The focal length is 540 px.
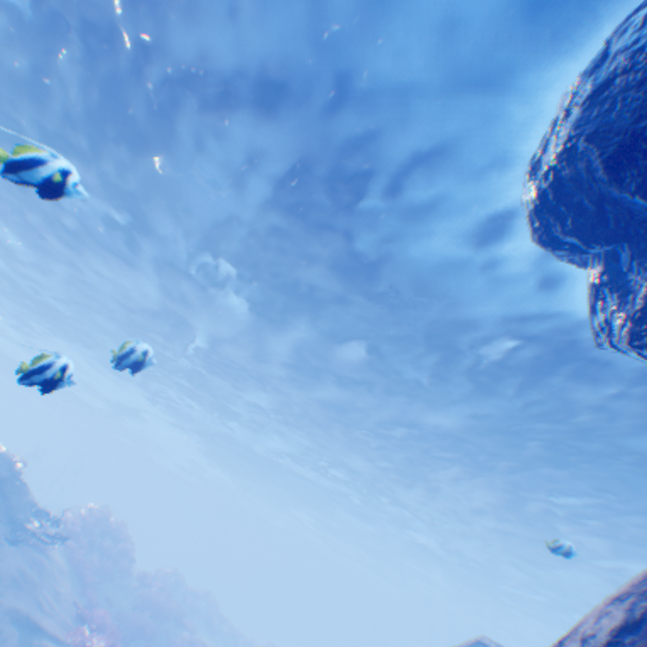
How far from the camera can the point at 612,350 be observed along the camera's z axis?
637 centimetres

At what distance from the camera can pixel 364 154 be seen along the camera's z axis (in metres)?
11.7

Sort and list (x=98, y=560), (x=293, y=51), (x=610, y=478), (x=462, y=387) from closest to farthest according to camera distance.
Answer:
1. (x=293, y=51)
2. (x=462, y=387)
3. (x=610, y=478)
4. (x=98, y=560)

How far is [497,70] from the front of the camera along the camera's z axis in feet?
30.1

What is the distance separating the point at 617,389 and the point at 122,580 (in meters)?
21.5

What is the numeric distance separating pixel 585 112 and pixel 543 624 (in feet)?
191

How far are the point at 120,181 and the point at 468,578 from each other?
45212 mm

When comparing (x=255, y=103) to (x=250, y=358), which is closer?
(x=255, y=103)

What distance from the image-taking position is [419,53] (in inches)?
371

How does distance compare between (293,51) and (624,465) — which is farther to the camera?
(624,465)

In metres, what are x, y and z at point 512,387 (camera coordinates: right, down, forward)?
(5.76, 2.06, 17.22)

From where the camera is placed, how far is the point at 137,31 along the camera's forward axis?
11.2 meters

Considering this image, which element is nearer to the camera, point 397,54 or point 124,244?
point 397,54

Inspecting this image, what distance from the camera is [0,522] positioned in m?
15.9

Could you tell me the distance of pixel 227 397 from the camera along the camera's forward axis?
101 ft

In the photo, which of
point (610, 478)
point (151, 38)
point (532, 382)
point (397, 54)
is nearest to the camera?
point (397, 54)

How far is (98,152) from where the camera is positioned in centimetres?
1526

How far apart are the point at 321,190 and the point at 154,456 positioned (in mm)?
60182

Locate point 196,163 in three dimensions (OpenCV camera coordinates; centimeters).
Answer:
(-332, -408, 1397)

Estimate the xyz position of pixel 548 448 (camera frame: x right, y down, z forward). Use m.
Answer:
(7.89, 4.53, 19.78)

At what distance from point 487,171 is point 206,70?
237 inches

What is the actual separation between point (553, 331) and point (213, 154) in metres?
9.57

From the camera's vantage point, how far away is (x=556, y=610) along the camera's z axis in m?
43.4
